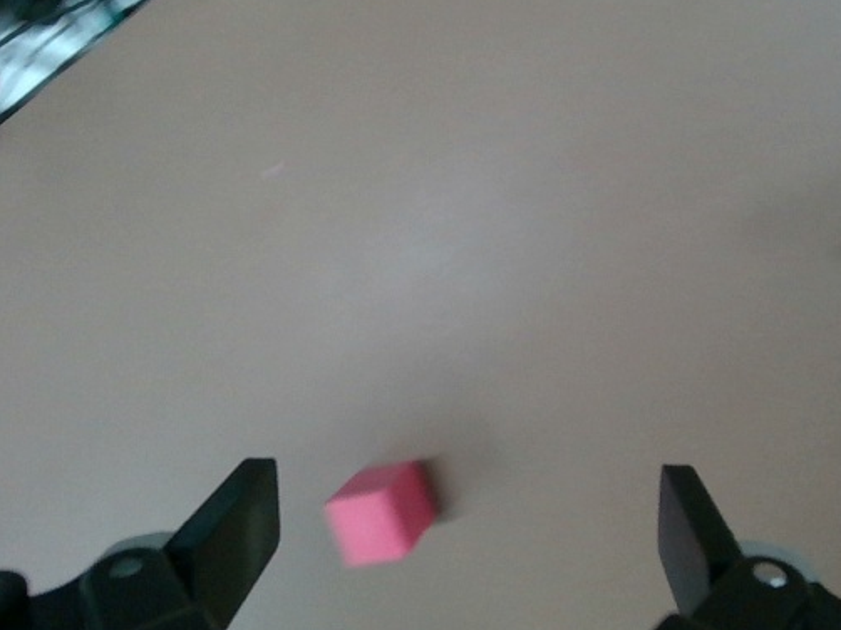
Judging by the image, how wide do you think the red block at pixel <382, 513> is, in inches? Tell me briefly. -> The physical width of the red block at pixel <382, 513> comes out to 3.9 in.
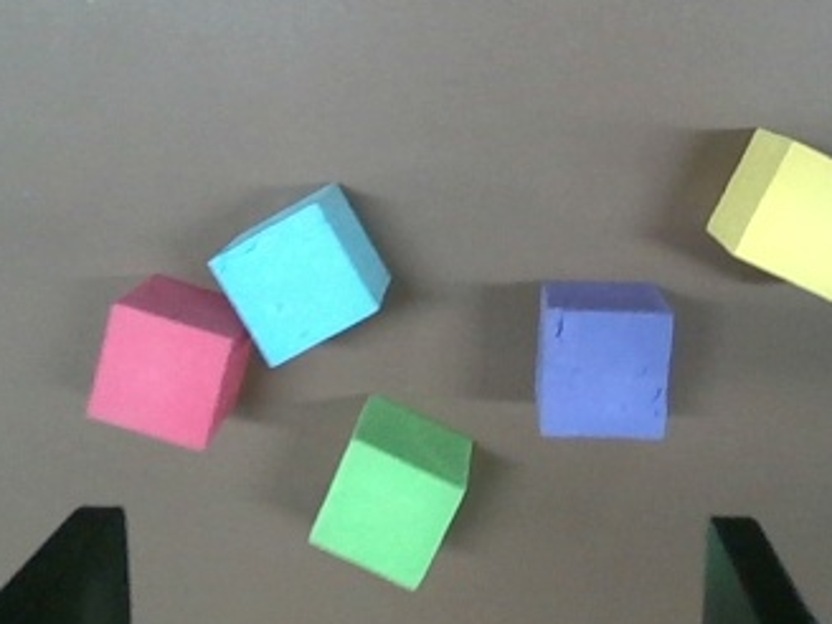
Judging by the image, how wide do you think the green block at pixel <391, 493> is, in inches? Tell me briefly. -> The physical width of the green block at pixel <391, 493> comes out to 2.4 in.
